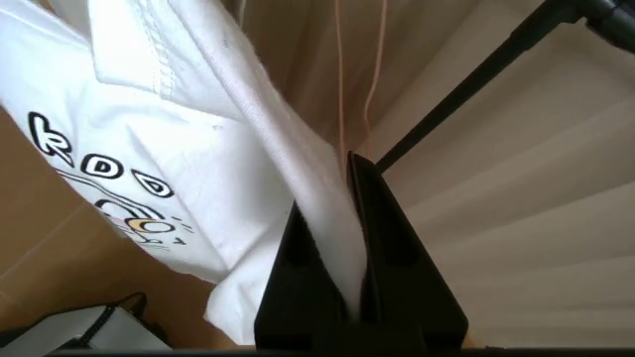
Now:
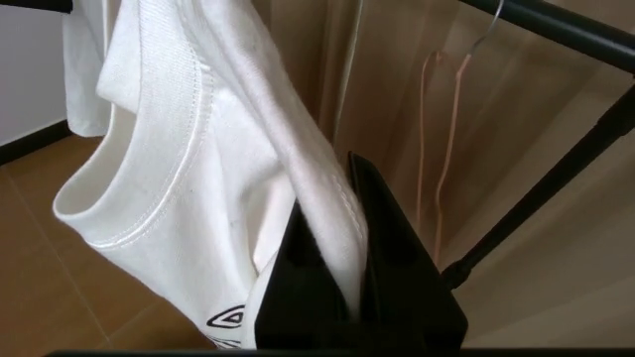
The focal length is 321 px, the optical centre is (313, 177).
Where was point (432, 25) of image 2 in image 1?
out of view
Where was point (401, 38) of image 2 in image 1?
out of view
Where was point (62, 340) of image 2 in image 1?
out of view
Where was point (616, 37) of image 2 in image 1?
out of view
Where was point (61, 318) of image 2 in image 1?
out of view
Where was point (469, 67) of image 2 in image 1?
out of view
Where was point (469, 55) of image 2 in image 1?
out of view
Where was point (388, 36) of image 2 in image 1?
out of view
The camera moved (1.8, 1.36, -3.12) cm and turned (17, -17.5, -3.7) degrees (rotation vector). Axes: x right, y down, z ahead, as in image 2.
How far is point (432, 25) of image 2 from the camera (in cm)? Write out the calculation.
Match in image 1: out of view, so can't triangulate
Depth ≈ 53.0 cm
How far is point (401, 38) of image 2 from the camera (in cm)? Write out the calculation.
Match in image 1: out of view, so can't triangulate
Depth ≈ 58.1 cm
